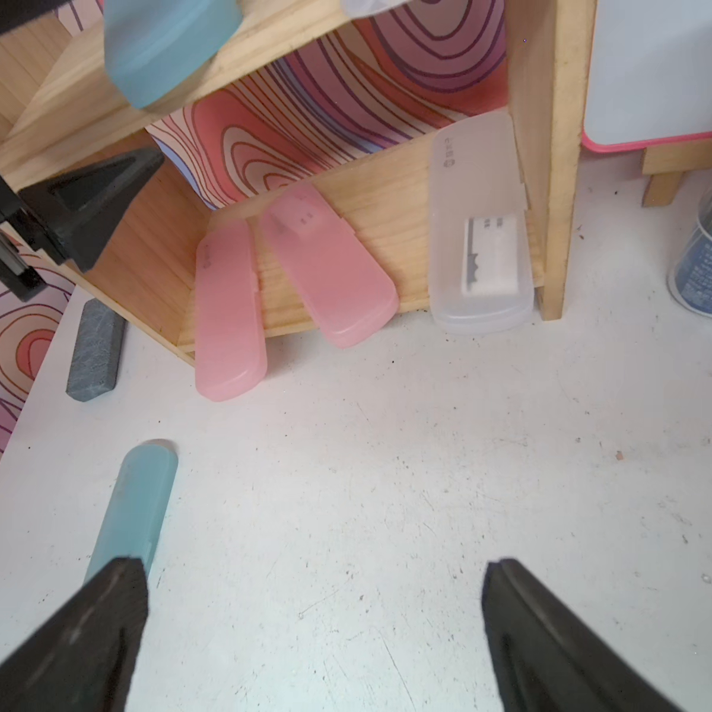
Estimate the width of the slanted pink case at (x=326, y=264): is it below 9.9 centimetres? Yes.
Determine whether the straight pink case at (x=229, y=309) must move left or right to become horizontally centred in the image. Right.
